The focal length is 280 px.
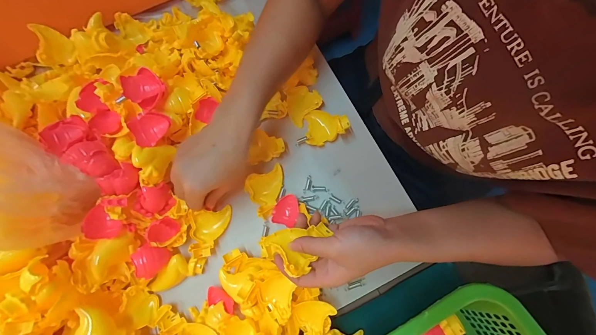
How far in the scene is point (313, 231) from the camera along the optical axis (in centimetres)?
32.9

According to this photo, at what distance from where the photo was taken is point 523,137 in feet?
0.786

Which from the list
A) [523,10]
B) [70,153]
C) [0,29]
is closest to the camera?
[523,10]

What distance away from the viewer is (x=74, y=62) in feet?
1.469

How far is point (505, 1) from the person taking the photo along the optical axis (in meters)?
0.214

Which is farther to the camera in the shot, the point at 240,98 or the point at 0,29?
the point at 0,29

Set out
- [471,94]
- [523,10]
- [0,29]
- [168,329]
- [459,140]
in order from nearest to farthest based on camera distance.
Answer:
1. [523,10]
2. [471,94]
3. [459,140]
4. [168,329]
5. [0,29]

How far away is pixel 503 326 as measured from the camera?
12.44 inches

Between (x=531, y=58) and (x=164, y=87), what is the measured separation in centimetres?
38.5

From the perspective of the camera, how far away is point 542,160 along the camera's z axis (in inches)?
8.98

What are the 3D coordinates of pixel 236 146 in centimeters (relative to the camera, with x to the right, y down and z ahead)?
(-6.9, -2.3, 31.7)

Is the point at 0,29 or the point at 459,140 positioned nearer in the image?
the point at 459,140

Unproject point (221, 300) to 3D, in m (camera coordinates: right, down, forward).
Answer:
(-0.102, 0.179, 0.379)

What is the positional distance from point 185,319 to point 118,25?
458 millimetres

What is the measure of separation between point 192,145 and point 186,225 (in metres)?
0.136

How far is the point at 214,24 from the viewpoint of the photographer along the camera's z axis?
16.89 inches

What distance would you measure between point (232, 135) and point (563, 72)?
0.288m

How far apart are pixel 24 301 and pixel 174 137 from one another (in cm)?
23.6

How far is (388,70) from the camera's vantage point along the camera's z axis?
0.340 metres

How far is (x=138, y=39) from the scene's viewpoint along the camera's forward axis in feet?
1.528

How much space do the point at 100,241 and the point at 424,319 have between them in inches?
14.98

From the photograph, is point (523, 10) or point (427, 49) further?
point (427, 49)

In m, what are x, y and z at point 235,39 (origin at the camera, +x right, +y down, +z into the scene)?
(-0.086, -0.177, 0.390)
